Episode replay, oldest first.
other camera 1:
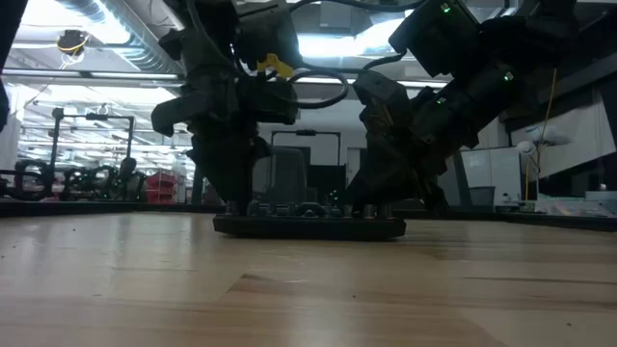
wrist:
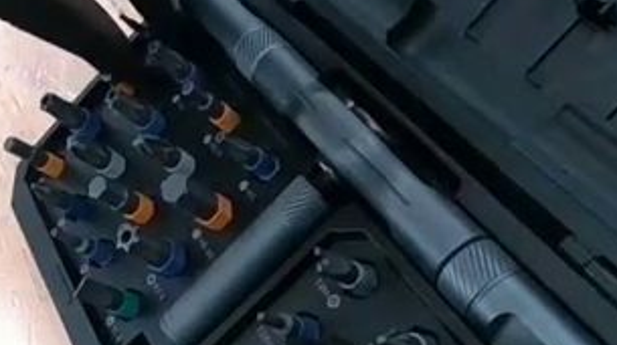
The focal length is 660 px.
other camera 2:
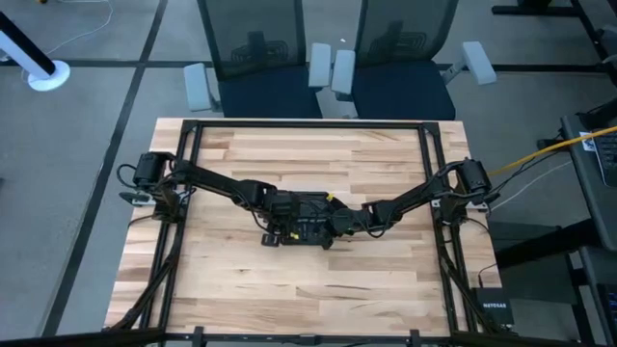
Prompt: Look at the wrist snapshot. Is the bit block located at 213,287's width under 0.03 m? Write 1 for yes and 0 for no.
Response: 1

